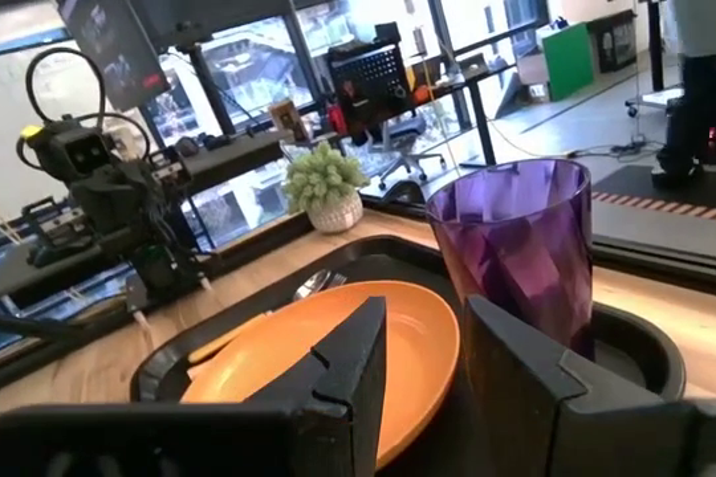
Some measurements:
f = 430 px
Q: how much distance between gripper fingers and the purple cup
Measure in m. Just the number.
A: 0.122
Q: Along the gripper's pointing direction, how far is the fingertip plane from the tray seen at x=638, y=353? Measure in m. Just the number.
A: 0.160
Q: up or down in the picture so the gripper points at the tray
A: down
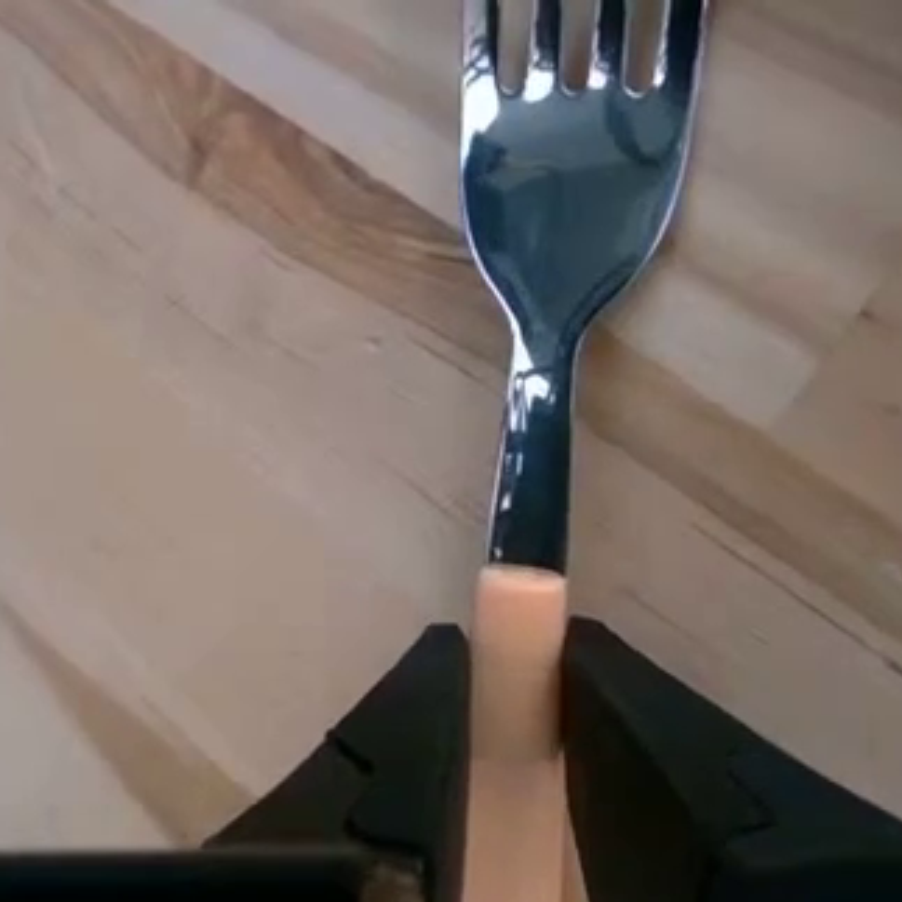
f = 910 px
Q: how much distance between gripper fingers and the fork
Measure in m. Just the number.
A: 0.058
